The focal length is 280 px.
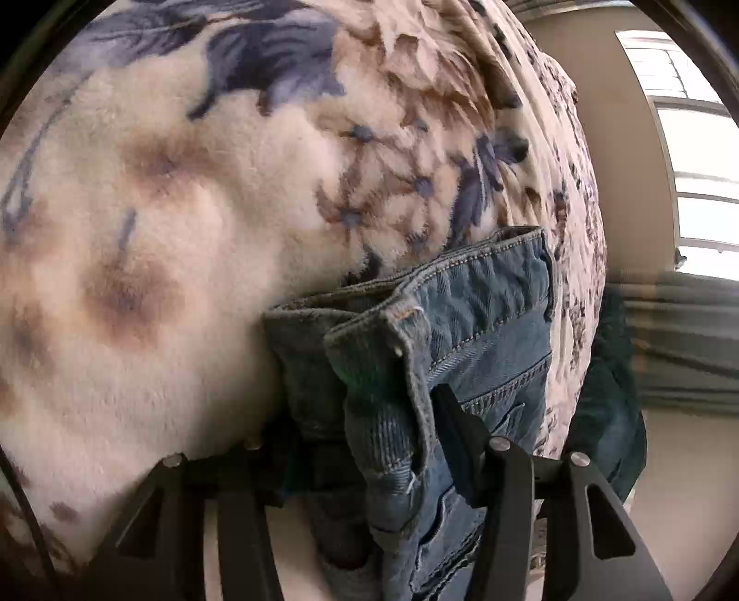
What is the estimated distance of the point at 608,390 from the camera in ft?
2.643

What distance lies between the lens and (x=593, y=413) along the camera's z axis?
2.430 ft

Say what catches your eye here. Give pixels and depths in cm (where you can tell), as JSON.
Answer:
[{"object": "window", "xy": [693, 185]}, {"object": "blanket", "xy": [184, 231]}, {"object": "pants", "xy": [397, 370]}, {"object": "dark green cloth", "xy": [605, 407], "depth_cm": 76.8}]

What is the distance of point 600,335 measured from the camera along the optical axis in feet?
3.238
